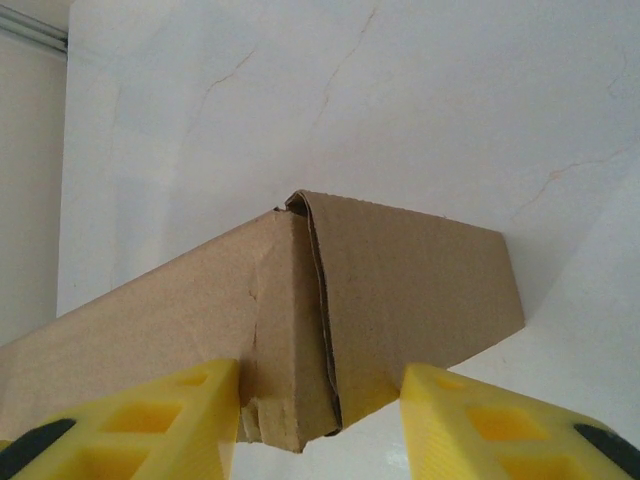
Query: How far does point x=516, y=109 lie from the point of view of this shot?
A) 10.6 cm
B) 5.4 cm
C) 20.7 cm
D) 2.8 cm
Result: C) 20.7 cm
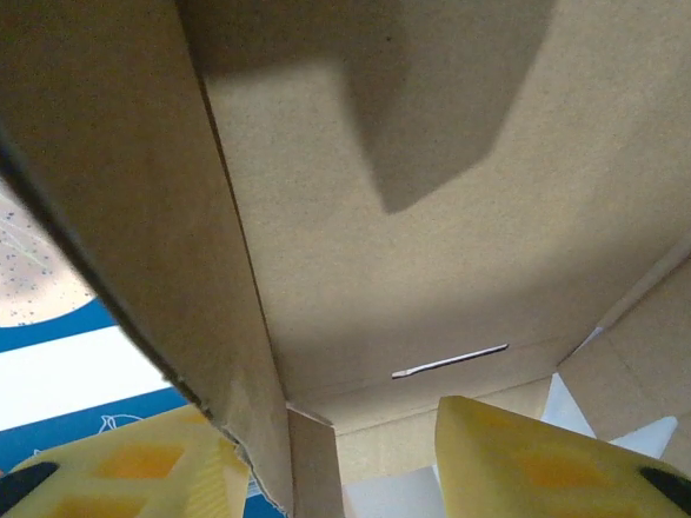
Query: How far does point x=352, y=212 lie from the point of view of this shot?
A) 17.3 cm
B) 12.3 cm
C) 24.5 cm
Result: B) 12.3 cm
